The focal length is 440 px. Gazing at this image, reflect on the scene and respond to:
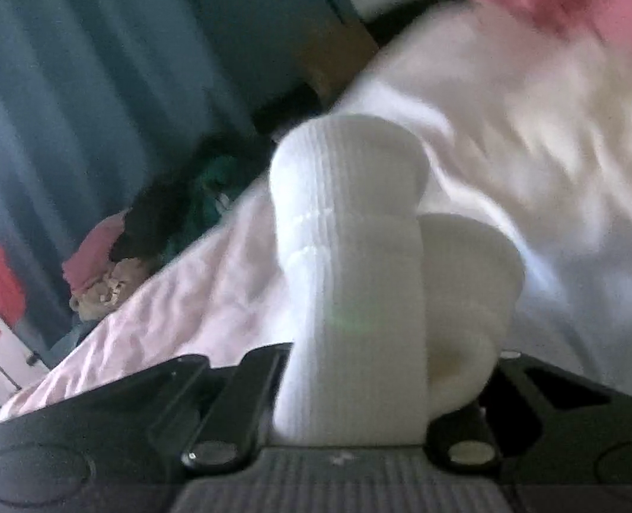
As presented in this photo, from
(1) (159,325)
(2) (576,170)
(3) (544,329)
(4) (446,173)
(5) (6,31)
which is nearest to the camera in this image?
(3) (544,329)

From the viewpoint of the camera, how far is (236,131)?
157.3 cm

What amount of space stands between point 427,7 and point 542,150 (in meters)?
1.22

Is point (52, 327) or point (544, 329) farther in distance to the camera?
point (52, 327)

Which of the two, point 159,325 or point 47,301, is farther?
point 47,301

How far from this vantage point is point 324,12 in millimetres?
1668

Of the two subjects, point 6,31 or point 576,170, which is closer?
point 576,170

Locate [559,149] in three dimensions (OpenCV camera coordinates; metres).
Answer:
(0.208, -0.089, 0.325)

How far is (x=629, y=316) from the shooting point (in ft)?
0.61

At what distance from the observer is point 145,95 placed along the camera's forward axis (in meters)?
1.42

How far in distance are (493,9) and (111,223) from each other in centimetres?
128.6

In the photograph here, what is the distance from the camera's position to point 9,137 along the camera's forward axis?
3.992 ft

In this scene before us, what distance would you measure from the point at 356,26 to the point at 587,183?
133.9 cm

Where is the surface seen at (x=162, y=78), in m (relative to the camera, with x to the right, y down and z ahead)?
(-0.568, -0.634, 1.431)

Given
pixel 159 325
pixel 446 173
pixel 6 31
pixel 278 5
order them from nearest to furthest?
pixel 446 173 < pixel 159 325 < pixel 6 31 < pixel 278 5

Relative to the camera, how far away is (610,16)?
1.382ft

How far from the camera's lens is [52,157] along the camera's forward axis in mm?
1306

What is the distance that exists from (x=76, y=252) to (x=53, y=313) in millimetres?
232

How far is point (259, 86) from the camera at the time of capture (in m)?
1.60

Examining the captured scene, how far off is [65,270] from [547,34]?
142.6 centimetres

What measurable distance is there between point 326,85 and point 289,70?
290mm

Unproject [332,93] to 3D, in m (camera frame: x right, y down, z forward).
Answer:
(0.052, -0.559, 1.439)

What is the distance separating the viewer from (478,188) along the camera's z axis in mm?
347
